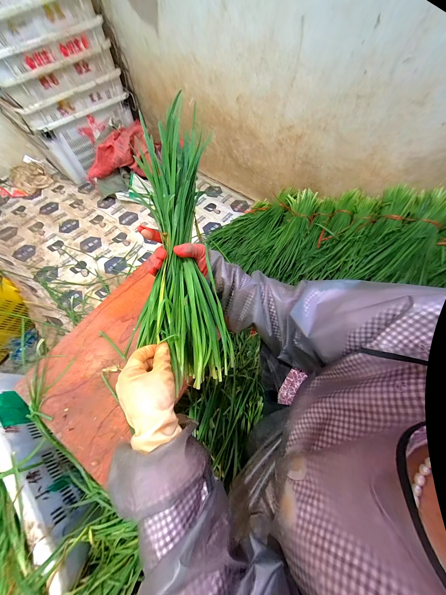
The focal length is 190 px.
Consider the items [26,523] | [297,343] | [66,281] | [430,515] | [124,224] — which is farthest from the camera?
[124,224]

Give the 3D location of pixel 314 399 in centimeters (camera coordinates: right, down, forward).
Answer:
(13.5, 15.0, 28.6)

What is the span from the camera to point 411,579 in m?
0.131

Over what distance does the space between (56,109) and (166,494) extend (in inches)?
78.82

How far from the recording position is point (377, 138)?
2.585 ft

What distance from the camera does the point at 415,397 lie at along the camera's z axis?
0.183 metres

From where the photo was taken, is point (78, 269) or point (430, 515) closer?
point (430, 515)

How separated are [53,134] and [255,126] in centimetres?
132.0

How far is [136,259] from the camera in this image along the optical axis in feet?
3.841

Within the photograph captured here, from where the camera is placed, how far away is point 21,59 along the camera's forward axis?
1035mm

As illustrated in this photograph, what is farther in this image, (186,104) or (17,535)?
(186,104)

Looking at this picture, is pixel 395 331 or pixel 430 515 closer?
pixel 430 515

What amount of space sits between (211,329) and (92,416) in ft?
1.338

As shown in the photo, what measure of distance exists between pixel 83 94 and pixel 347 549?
221.4 centimetres

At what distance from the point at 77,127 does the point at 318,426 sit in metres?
2.099

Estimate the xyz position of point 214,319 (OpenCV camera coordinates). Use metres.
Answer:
(-0.016, 0.042, 0.368)

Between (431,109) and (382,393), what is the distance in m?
0.953

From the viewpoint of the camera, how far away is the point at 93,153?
4.677 feet

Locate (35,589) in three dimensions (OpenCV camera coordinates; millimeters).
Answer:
(-363, 564, 376)

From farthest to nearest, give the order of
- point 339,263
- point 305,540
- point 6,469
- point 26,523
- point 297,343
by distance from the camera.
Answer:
point 339,263 > point 6,469 > point 26,523 > point 297,343 > point 305,540

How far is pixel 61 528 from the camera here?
18.44 inches

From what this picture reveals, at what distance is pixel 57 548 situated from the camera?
1.327 ft

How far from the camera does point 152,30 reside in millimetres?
1205
